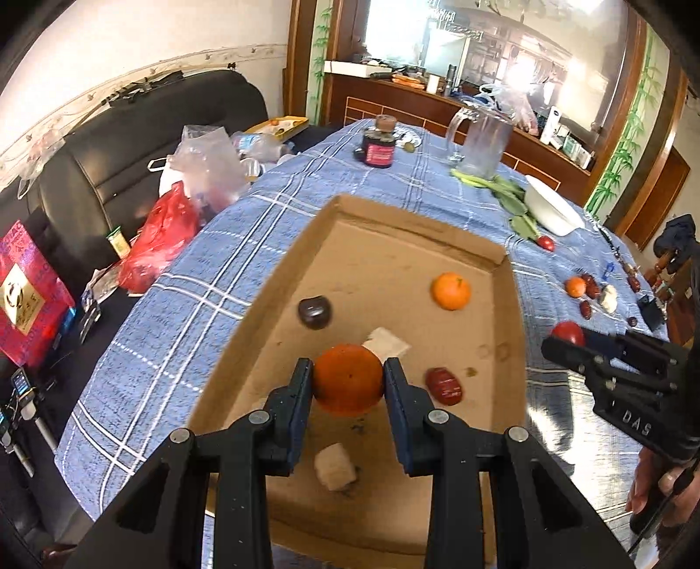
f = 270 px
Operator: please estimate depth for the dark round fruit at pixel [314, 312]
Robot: ~7.9 inches.
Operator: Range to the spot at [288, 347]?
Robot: ~7.9 inches.
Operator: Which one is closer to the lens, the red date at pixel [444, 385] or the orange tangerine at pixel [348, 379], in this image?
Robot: The orange tangerine.
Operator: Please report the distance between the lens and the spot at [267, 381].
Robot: ~7.2 inches.
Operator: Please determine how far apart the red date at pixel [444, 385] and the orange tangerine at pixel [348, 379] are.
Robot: ~4.1 inches.
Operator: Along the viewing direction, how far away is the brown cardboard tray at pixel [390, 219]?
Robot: ~11.2 inches.
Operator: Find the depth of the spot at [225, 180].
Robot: ~25.0 inches.
